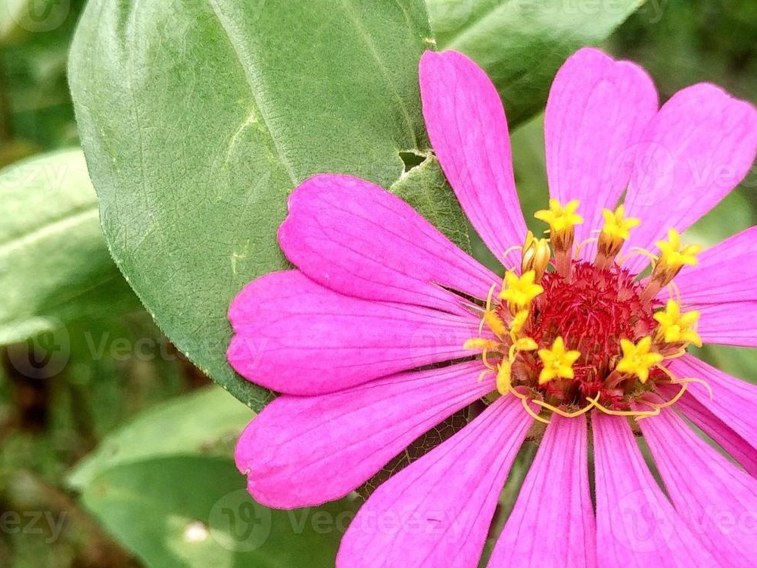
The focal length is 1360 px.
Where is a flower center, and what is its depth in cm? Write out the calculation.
Pixel: (588, 325)
Opposite edges: (469, 343), (693, 311)
Apparent size = √((693 - 469)² + (343 - 311)²) = 226 px
Actual size ≈ 2.1 cm
Distance = focal length · actual size / apparent size = 1360 · 2.1 / 226 = 12.6 cm
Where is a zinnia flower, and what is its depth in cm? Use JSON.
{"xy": [571, 381], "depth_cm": 12.5}
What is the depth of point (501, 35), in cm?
13.4
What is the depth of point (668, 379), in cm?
12.7
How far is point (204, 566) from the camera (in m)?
0.152
